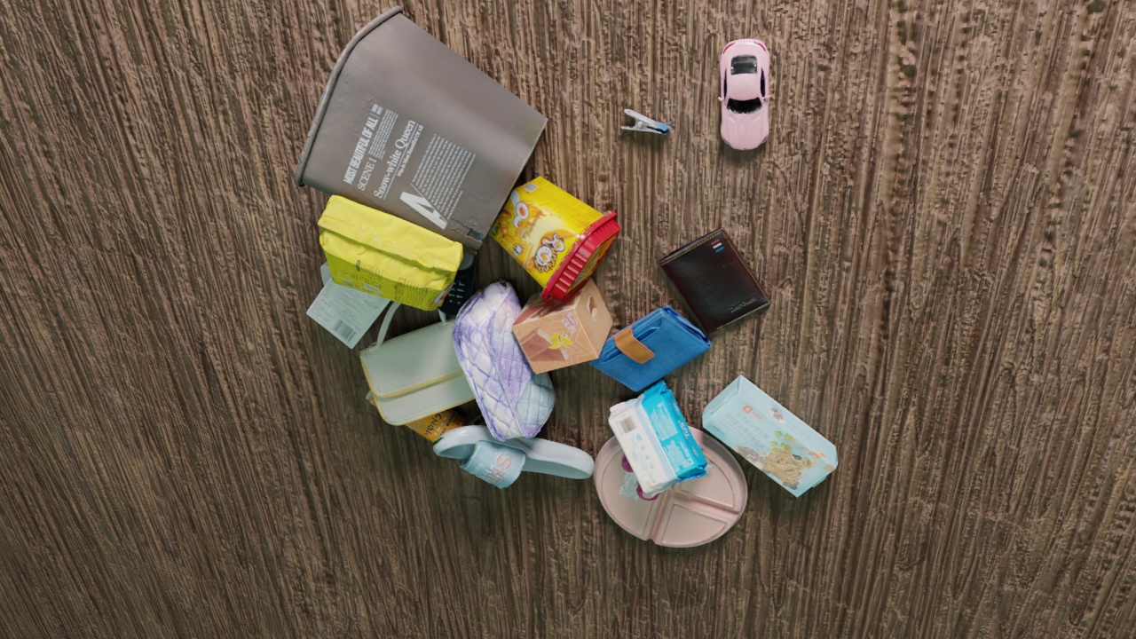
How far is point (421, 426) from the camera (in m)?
1.20
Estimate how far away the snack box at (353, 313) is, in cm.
114.1
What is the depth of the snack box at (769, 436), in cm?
109.5
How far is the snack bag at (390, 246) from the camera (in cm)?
97.4
